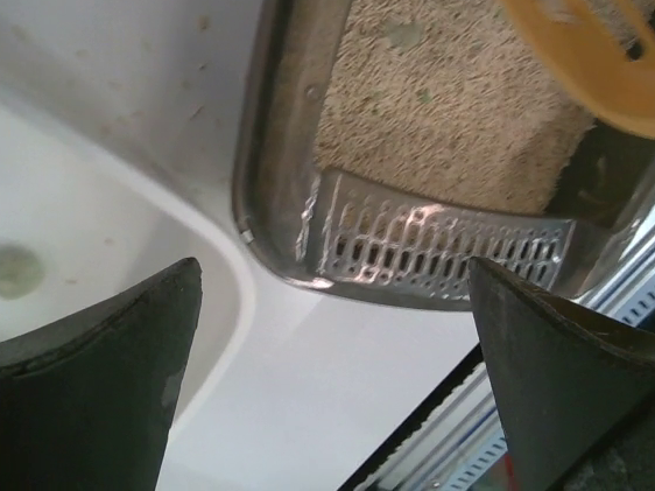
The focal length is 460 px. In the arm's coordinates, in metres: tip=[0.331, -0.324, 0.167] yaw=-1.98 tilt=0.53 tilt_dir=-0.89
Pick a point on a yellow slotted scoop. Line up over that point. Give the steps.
Yellow slotted scoop: at (652, 97)
Where the gripper would land: (294, 193)
Gap right in the picture ~ 0.120 m
Gap up in the picture ~ 0.050 m
Picture right, in the arm's axes = (cos(yaw), sin(yaw)) = (cos(-1.98), sin(-1.98)) = (-0.398, -0.917)
Picture up, in the arm's axes = (-sin(yaw), cos(yaw)) = (0.917, -0.398)
Move = gap right * picture right + gap up * picture up = 0.120 * (-0.398, -0.917) + 0.050 * (0.917, -0.398) = (-0.002, -0.130) m
New position = tip + move = (0.331, -0.324) + (-0.002, -0.130) = (0.329, -0.454) m
Distance to move = sqrt((-0.002)**2 + (-0.130)**2) = 0.130 m
Lined up to begin with (within 0.02 m)? 0.130 >= 0.02, so no
